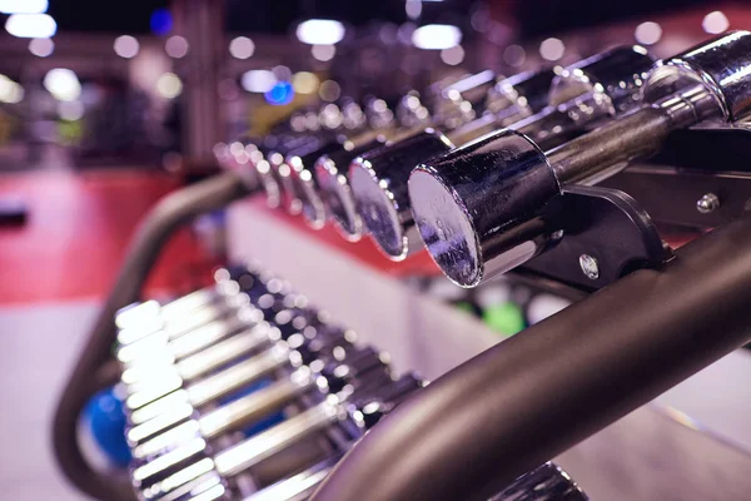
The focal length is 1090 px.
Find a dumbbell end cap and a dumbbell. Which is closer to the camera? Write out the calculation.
Dumbbell end cap: at (446, 227), depth ≈ 55.1 cm
Dumbbell: at (552, 124), depth ≈ 69.3 cm
Compare the depths: 55.1 < 69.3
Closer: dumbbell end cap
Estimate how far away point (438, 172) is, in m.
0.54
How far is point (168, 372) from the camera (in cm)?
95.0
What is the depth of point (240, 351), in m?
0.97
